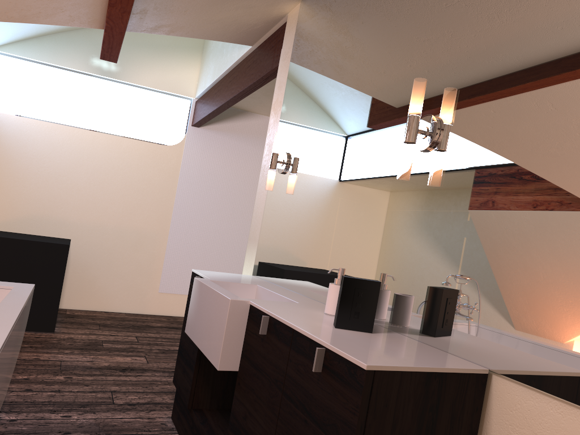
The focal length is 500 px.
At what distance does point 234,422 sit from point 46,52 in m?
4.81

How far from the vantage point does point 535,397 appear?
1160mm

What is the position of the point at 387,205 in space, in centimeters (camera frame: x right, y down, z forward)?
(35, -11, 180)

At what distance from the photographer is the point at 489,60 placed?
1459mm

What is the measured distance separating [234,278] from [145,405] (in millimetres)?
1036

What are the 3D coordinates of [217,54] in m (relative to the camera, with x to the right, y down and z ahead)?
(-0.74, -1.86, 5.07)

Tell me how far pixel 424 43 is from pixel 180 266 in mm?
4508

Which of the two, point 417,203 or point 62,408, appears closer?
point 417,203

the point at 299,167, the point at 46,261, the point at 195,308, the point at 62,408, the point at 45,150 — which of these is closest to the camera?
the point at 195,308

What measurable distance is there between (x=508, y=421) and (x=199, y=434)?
1.53 m

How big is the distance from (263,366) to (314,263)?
68cm

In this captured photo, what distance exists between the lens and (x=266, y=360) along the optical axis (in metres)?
1.66

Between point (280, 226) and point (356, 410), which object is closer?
point (356, 410)

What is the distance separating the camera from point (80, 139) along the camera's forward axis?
532 cm

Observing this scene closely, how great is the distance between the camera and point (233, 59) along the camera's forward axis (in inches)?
174

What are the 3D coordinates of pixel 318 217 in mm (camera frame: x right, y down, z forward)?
(131, -91, 2295)

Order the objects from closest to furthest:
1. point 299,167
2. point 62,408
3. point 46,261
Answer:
point 299,167, point 62,408, point 46,261

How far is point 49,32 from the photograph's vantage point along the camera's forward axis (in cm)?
511

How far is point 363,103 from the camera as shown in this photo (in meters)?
2.10

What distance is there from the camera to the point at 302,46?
2873mm

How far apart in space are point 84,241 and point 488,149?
4860mm

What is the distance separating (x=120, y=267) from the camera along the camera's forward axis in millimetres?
5553

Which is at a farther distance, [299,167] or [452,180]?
[299,167]
